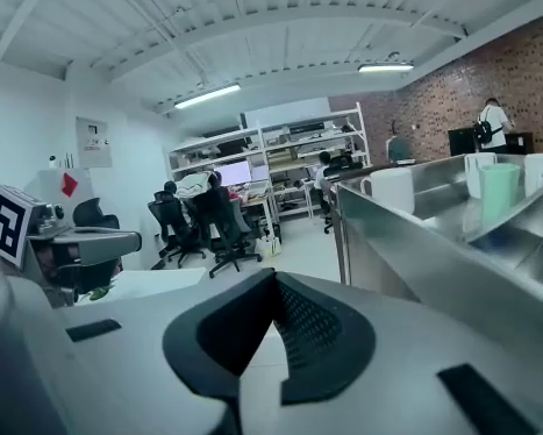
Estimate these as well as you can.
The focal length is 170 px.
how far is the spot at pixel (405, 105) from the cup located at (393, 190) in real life ~4.81 m
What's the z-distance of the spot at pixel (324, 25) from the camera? It's 1.41 m away.
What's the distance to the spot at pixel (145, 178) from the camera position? Roughly 2.41 m.
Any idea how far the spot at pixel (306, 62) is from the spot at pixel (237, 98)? The distance is about 1.58 m.
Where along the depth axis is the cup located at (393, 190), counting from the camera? Roughly 0.31 m from the viewpoint.
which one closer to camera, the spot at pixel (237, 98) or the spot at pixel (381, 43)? Closer: the spot at pixel (381, 43)
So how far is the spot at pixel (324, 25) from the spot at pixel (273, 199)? Approximately 2.84 m.
